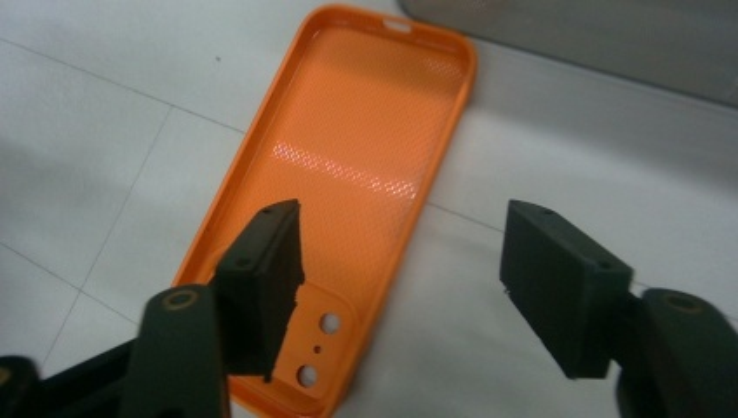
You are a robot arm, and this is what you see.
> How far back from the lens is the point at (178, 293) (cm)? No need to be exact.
Estimated at 7 cm.
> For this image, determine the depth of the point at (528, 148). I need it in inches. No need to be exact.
Depth: 5 in.
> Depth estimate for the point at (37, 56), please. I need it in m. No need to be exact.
0.20 m from the camera.
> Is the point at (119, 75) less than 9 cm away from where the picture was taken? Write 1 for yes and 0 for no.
0
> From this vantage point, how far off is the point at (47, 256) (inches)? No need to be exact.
Close to 7 in.
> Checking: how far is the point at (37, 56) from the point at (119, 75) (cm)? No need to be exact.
About 5 cm apart.
